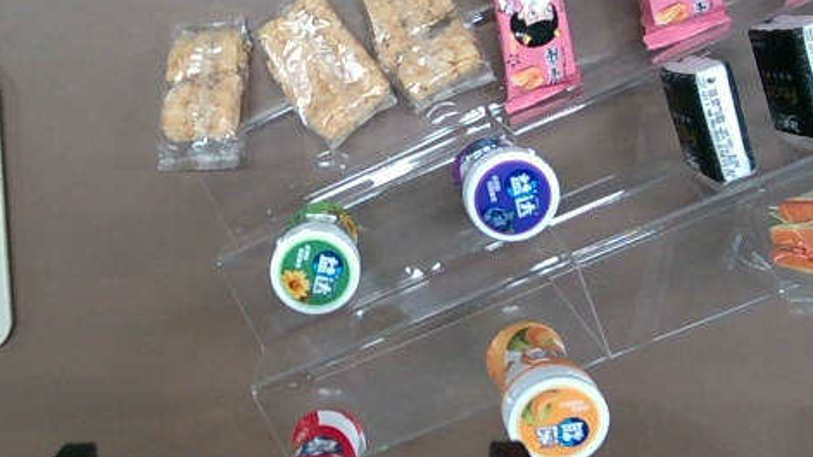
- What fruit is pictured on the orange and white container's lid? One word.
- Orange
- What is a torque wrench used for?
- It tightens a bolt or nut to a specific torque.
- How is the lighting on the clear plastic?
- Overhead light leaves bright, glossy reflections on the clear plastic.
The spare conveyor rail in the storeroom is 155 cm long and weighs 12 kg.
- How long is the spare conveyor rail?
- 155 cm
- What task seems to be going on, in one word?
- Stocking
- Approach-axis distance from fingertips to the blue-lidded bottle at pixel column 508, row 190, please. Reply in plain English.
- Something like 24.5 cm.
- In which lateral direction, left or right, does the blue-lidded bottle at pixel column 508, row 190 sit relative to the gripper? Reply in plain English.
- Right!
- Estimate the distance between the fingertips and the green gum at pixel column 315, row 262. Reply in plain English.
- 25.1 cm, roughly.
